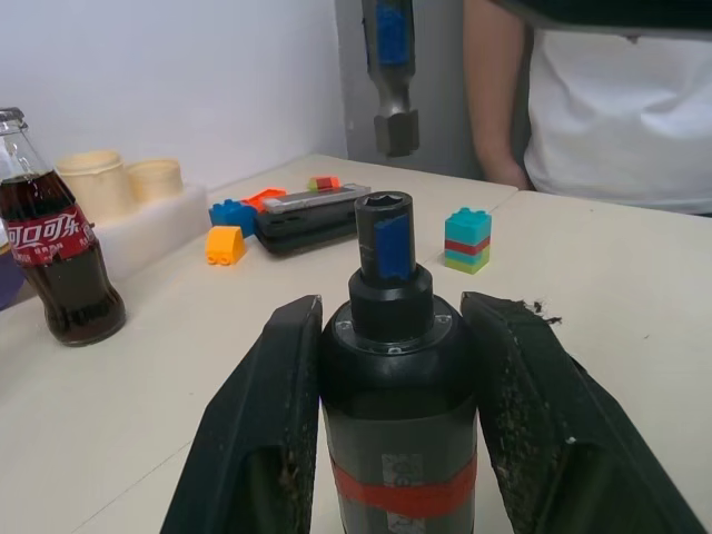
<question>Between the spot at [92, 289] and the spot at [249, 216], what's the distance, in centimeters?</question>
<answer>21.0 cm</answer>
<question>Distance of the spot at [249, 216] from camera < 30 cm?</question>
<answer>no</answer>
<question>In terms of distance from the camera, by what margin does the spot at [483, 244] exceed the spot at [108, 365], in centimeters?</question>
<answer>7.0 cm</answer>
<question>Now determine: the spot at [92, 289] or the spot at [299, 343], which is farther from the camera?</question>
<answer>the spot at [92, 289]</answer>
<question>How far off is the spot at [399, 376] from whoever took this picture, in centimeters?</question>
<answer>7.9 cm</answer>
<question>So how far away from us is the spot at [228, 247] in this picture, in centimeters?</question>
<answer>47.1 cm</answer>
